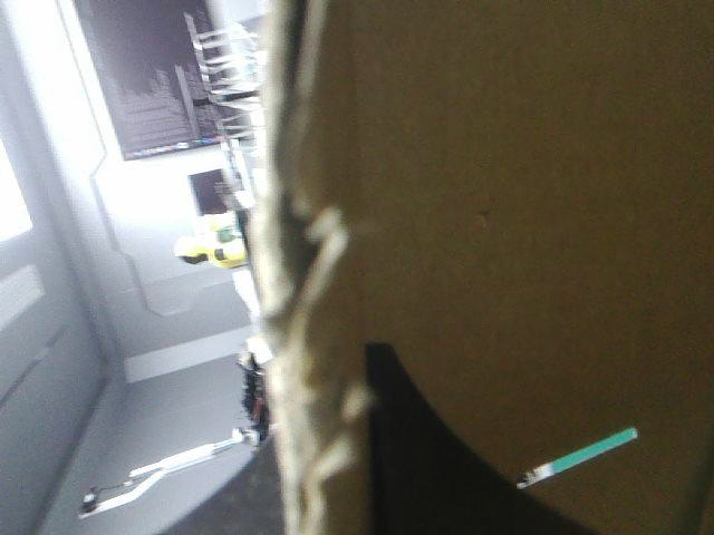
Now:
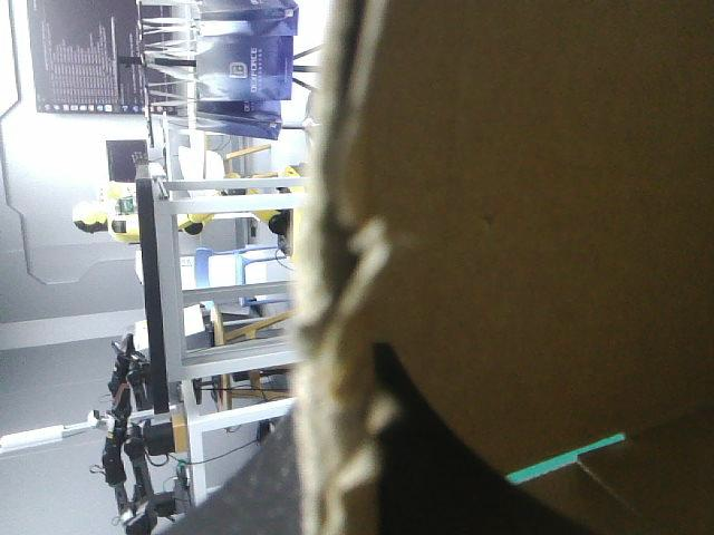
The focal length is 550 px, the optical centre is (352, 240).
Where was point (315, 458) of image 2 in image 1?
on the gripper
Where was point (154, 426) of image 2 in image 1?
hidden
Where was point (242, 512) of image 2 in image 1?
on the gripper
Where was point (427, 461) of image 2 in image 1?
on the gripper
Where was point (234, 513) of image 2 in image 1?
on the gripper
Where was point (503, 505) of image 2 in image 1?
on the gripper
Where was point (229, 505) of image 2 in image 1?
on the gripper
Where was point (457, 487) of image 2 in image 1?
on the gripper
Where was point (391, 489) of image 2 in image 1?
on the gripper
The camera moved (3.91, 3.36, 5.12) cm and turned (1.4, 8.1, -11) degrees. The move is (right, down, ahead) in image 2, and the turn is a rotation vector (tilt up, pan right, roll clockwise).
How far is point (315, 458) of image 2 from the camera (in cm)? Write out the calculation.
Same point in image 1: it moves with the camera, so can't triangulate
Depth by eye ≈ 7.5 cm
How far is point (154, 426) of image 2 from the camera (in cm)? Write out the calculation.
Same point in image 1: hidden, so can't triangulate
Depth by eye ≈ 214.2 cm
